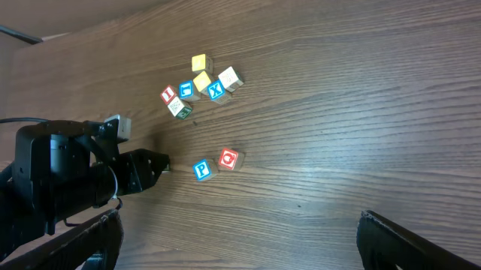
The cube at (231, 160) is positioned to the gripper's left.
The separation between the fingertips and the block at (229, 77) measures fourteen inches.
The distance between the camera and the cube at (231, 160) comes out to sixteen inches.
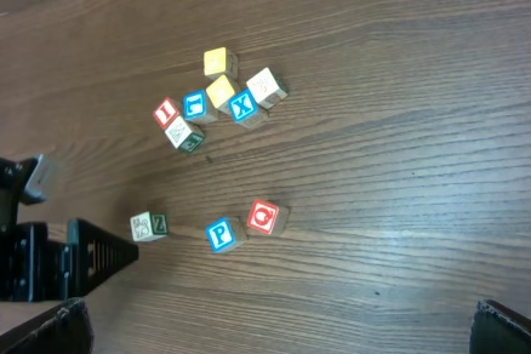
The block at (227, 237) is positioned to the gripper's left.
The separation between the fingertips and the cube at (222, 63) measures sixteen inches.
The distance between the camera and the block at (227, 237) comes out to seventeen inches.
